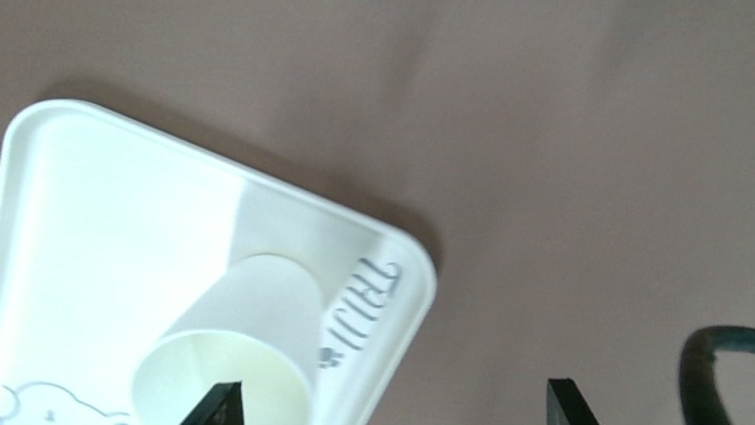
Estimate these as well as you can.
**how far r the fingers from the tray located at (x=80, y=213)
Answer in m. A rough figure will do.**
0.21

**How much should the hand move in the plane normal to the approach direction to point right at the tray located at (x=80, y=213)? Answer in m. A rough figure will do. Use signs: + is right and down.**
[-0.17, -0.04]

